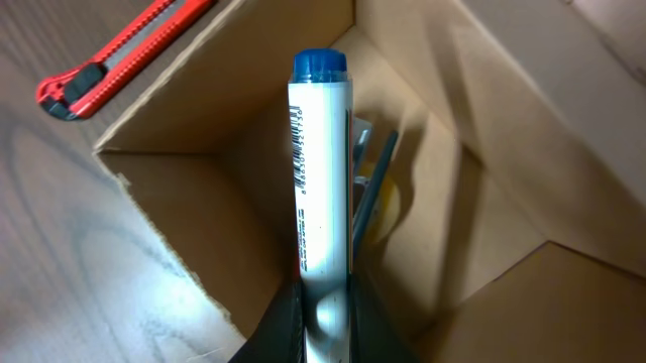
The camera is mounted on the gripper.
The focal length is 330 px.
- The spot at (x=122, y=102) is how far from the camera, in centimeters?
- Approx. 23.4 cm.
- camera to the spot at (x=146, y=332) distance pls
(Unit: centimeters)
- Approx. 24.3 cm.
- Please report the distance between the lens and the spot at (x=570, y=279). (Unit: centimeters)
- Approx. 16.4 cm.
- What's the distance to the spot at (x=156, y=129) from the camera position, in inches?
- Approx. 5.7 in.
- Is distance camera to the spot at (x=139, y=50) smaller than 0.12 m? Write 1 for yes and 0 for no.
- 0
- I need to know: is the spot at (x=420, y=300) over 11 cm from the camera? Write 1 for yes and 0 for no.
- 1
